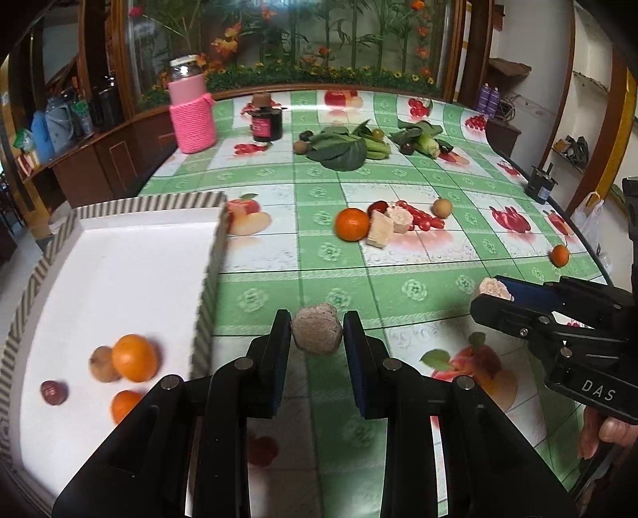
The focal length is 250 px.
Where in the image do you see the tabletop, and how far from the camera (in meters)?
(399, 295), 0.196 meters

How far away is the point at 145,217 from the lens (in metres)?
0.225

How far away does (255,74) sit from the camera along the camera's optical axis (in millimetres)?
962

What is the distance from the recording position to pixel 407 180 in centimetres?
32.6

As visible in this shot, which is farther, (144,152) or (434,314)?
(144,152)

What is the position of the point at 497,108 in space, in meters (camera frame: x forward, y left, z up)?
(1.006, -1.143, 0.956)

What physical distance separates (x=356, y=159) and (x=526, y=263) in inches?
11.03

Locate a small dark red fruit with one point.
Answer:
[54, 393]

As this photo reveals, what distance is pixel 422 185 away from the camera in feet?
1.048

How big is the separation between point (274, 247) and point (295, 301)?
63mm

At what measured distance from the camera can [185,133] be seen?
1.156 ft

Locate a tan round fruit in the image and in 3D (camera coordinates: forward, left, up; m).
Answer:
(442, 208), at (0.258, -0.148, 0.061)

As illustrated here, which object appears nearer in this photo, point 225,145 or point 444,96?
point 225,145

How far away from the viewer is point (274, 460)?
0.110 meters

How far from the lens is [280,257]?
0.221 meters

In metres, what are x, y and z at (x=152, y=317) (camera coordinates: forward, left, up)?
(0.165, 0.133, -0.047)

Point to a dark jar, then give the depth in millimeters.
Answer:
[266, 122], 379 millimeters

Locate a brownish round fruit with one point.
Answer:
(102,365)

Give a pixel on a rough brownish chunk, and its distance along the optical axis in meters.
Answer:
(317, 333), 0.110 meters

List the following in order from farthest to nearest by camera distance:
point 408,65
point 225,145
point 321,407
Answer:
1. point 408,65
2. point 225,145
3. point 321,407

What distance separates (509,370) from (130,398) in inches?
10.99

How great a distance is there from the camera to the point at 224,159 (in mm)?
359

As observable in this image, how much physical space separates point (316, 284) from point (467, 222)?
0.216m
